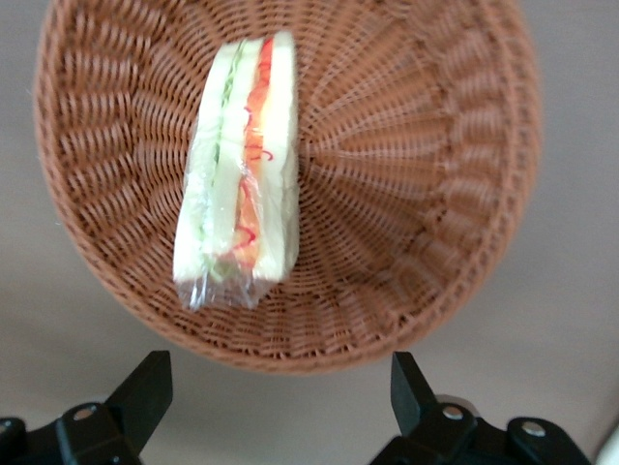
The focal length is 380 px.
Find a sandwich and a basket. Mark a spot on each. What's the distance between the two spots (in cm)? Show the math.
Sandwich: pixel (241, 183), depth ≈ 17.5 cm
Basket: pixel (426, 194), depth ≈ 25.9 cm
Difference in the image plane ≈ 11.2 cm
Depth difference = 25.9 − 17.5 = 8.4 cm
Total distance = √(difference in the image plane² + depth difference²) = √(11.2² + 8.4²) = 14.0 cm
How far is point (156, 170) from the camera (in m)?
0.270
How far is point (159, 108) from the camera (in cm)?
25.6
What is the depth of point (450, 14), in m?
0.205
